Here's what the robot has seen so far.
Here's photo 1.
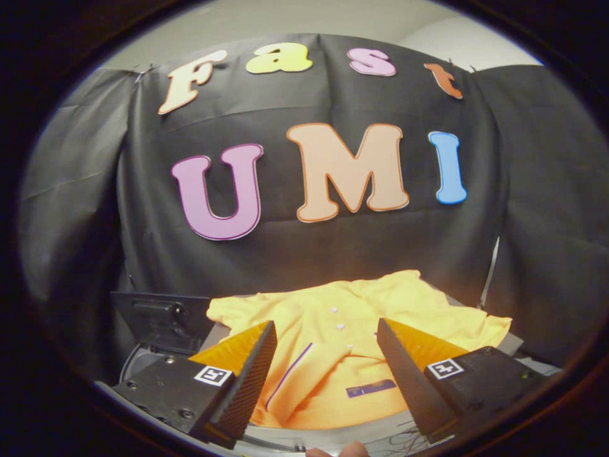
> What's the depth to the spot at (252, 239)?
57.4 cm
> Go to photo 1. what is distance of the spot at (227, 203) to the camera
55.2 cm
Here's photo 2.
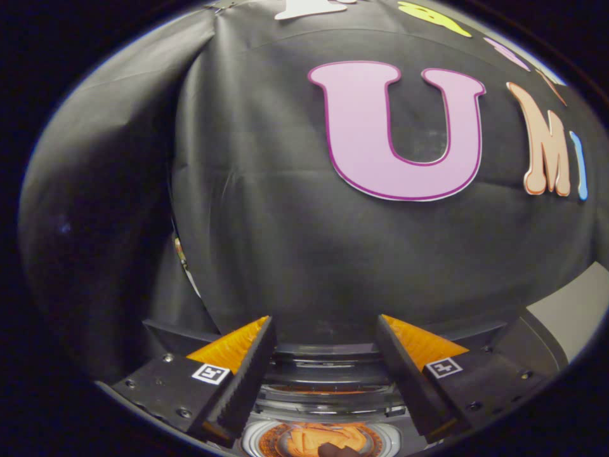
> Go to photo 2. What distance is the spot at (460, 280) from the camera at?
32.5 cm
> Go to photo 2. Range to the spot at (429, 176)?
28.0 cm
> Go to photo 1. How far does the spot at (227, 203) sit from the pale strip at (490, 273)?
112.8 cm
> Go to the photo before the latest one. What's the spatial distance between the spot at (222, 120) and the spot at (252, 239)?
41.2 cm
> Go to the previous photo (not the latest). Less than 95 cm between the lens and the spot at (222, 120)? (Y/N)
Y
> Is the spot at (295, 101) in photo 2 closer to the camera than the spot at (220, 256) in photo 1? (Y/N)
Y
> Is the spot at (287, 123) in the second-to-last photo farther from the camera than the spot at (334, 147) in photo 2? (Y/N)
Y
